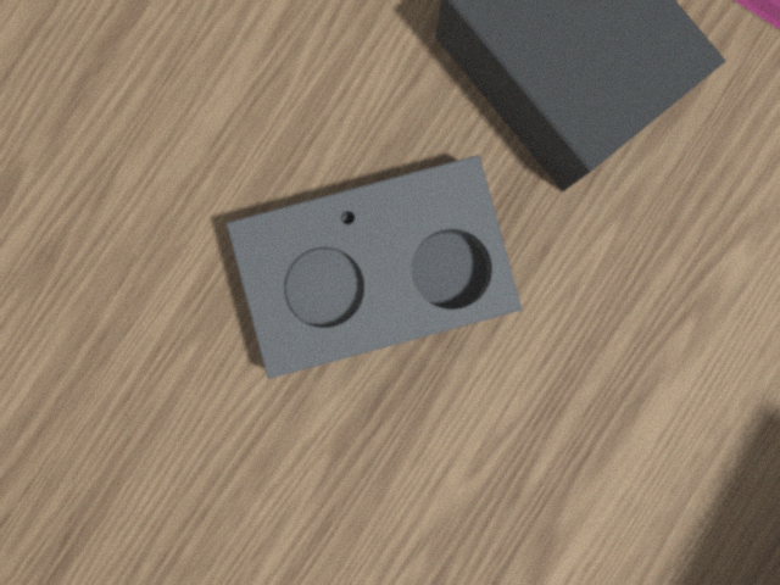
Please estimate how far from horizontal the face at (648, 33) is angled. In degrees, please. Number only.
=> 0
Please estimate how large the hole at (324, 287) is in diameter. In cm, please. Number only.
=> 2.6
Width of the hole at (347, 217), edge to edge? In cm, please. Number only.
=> 0.4
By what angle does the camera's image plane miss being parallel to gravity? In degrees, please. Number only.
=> 88
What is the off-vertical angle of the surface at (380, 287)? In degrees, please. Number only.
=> 90
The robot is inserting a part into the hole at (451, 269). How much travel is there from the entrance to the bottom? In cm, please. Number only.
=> 1.4
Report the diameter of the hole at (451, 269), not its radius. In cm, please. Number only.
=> 2.6
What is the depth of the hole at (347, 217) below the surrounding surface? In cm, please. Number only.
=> 0.8
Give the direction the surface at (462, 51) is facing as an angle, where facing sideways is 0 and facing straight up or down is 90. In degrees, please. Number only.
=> 0
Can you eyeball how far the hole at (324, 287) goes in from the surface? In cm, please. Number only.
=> 0.8
